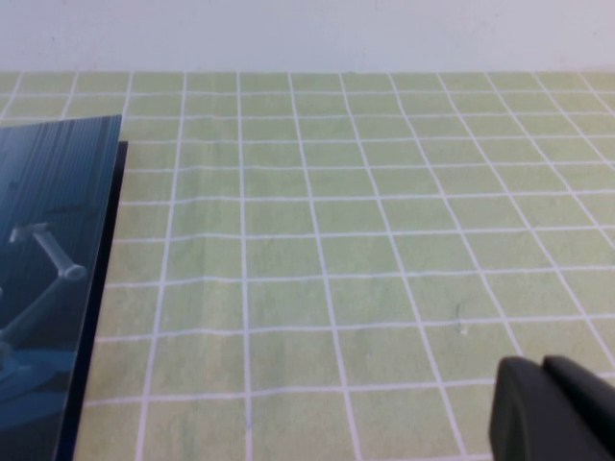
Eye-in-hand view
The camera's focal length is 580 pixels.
**Question:** What is the distance between the camera and the spot at pixel (96,82) in m?
**Answer:** 0.526

**Question:** Quick check: how far is the spot at pixel (96,82) from the spot at pixel (584,77) in m?
**Answer:** 0.470

**Question:** Along the optical axis, what's the offset from the spot at pixel (364,370) to the spot at pixel (513,188) in m?
**Answer:** 0.134

